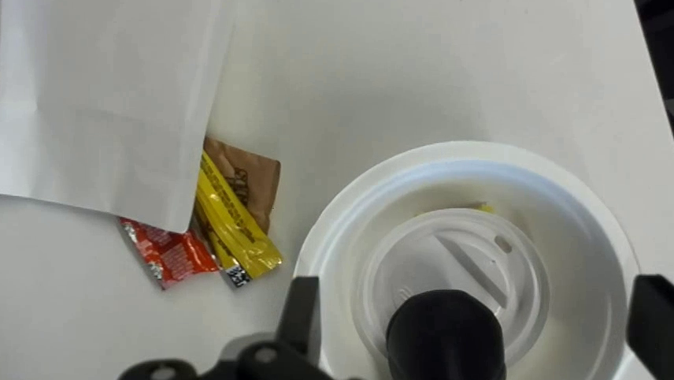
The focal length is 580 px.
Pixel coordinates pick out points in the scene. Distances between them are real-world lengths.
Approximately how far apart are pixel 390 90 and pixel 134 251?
15.7 cm

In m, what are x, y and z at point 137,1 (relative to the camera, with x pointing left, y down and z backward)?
(0.095, -0.089, -0.287)

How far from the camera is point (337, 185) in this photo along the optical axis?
29.6 cm

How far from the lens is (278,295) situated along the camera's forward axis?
11.98 inches

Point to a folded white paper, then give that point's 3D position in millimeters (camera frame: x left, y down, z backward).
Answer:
(105, 83), at (111, -51, -288)

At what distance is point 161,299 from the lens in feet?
1.02

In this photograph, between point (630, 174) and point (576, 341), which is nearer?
point (576, 341)

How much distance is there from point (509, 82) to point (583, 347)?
13.2 cm

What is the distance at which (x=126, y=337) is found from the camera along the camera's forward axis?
1.029 feet

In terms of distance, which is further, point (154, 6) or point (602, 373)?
point (154, 6)

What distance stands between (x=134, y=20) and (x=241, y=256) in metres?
0.12

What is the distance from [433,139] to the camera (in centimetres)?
28.9

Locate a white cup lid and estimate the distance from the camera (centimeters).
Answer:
(424, 256), 29.0 centimeters

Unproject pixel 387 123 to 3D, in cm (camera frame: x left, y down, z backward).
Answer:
(-2.6, -3.3, -29.0)

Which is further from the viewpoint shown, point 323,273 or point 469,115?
point 469,115

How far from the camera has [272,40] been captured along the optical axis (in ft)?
0.96

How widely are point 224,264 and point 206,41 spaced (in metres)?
0.11

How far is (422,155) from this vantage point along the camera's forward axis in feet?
0.79

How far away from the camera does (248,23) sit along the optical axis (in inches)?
11.49
